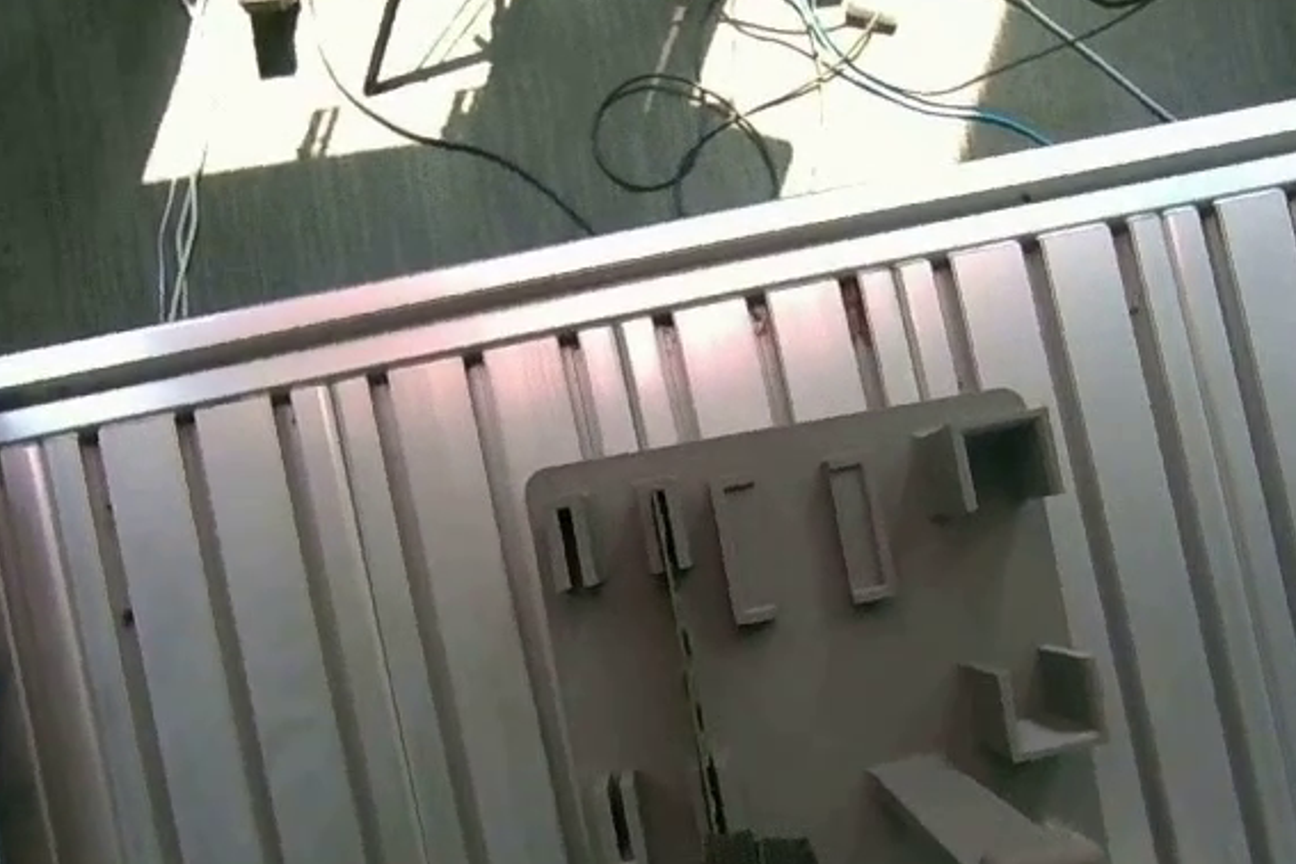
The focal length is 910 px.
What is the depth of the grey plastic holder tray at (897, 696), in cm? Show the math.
Actual span ≈ 20.5 cm
Edge pixels: (560, 745), (1091, 665)
Span in the image = √((1091 − 560)² + (745 − 665)²) = 537 px
Depth = focal length × actual span ÷ span in the image = 910 × 20.5 ÷ 537 = 34.7 cm
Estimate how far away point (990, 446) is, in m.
0.362
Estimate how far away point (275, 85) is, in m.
1.209
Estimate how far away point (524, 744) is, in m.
0.366
